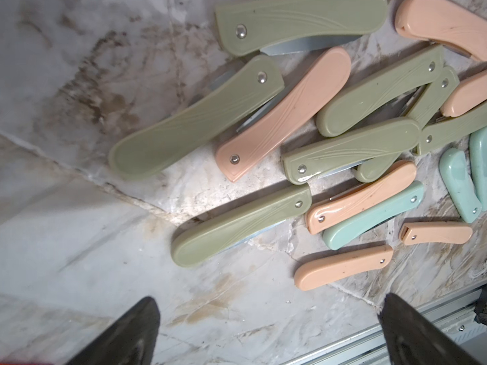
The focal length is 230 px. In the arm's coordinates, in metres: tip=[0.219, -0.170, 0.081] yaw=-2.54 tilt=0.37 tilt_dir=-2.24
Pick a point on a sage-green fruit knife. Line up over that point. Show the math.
Sage-green fruit knife: at (228, 229)
Where the gripper would land: (237, 229)
Gap right in the picture: about -0.007 m
Gap up in the picture: about 0.001 m
Picture right, in the arm's axes = (cos(yaw), sin(yaw)) = (cos(-2.54), sin(-2.54)) = (-0.824, -0.566)
Picture up, in the arm's axes = (-sin(yaw), cos(yaw)) = (0.566, -0.824)
Move = gap right * picture right + gap up * picture up = -0.007 * (-0.824, -0.566) + 0.001 * (0.566, -0.824) = (0.006, 0.003) m
Target = tip + move = (0.219, -0.170) + (0.006, 0.003) = (0.225, -0.167) m
Length of the move = sqrt(0.006^2 + 0.003^2) = 0.007 m
Already lined up (within 0.02 m)? 0.007 < 0.02, so yes
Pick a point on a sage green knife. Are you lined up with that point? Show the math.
Sage green knife: at (158, 145)
Where the gripper would land: (237, 229)
Gap right in the picture: about -0.039 m
Gap up in the picture: about 0.055 m
Picture right, in the arm's axes = (cos(yaw), sin(yaw)) = (cos(-2.54), sin(-2.54)) = (-0.824, -0.566)
Picture up, in the arm's axes = (-sin(yaw), cos(yaw)) = (0.566, -0.824)
Move = gap right * picture right + gap up * picture up = -0.039 * (-0.824, -0.566) + 0.055 * (0.566, -0.824) = (0.063, -0.023) m
Target = tip + move = (0.219, -0.170) + (0.063, -0.023) = (0.282, -0.193) m
Length of the move = sqrt(0.063^2 + (-0.023)^2) = 0.067 m
Lined up (within 0.02 m)? 0.067 >= 0.02, so no
